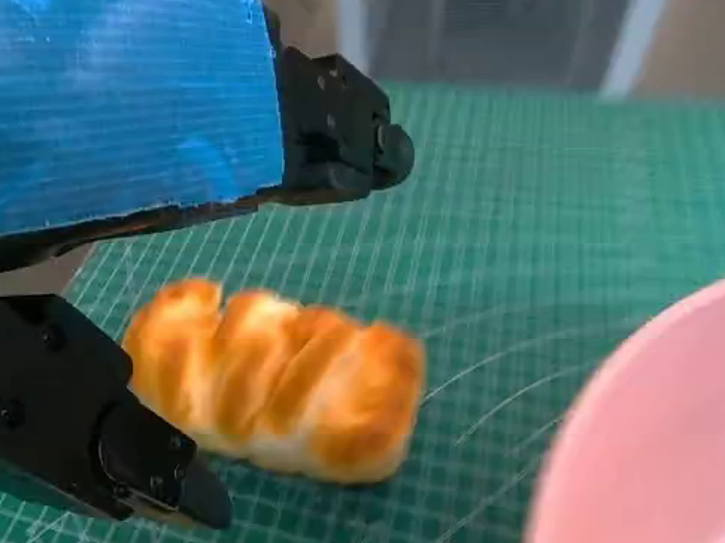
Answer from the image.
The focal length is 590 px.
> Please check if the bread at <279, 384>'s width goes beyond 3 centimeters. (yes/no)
yes
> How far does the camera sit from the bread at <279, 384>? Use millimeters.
about 192 millimeters
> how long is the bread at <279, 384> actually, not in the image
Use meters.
about 0.106 meters
